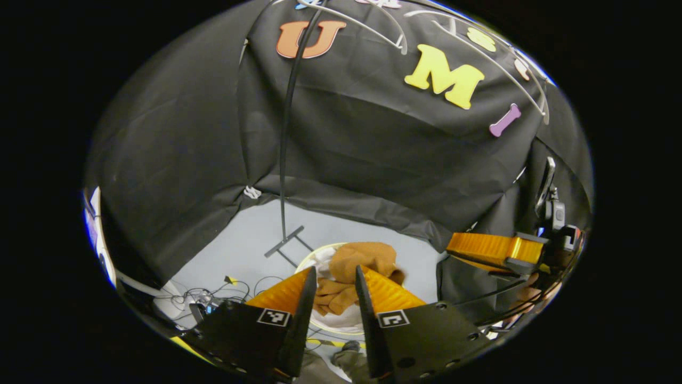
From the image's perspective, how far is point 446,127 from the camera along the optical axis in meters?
0.562

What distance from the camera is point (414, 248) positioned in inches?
40.69

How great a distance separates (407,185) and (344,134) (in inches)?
17.56

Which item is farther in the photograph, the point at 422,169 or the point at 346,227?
the point at 346,227

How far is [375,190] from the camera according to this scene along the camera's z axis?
91.9 centimetres

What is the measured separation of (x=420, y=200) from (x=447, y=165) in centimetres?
29.7

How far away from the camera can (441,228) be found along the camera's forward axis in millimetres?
995

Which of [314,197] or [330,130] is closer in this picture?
[330,130]

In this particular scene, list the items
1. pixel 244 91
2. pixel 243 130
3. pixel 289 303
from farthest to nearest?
pixel 243 130
pixel 244 91
pixel 289 303

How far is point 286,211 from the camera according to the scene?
111.8 cm

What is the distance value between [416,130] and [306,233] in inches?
35.64

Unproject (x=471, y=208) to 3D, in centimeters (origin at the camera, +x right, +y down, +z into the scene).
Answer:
(85.4, 11.0, 85.2)

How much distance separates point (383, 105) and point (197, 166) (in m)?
0.901

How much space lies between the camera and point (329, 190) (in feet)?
3.312

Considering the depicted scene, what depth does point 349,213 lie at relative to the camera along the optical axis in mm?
1090

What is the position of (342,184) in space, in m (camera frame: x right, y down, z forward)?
(0.012, -0.060, 0.930)

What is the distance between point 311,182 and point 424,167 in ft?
2.081

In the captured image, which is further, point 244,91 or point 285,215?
point 285,215

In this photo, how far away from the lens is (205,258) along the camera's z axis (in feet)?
2.471

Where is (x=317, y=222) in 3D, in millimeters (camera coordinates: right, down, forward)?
(-153, 214, 1105)

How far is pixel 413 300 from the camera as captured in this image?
0.085 metres

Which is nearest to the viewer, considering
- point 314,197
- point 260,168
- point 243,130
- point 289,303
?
point 289,303

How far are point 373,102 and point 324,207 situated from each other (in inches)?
30.48
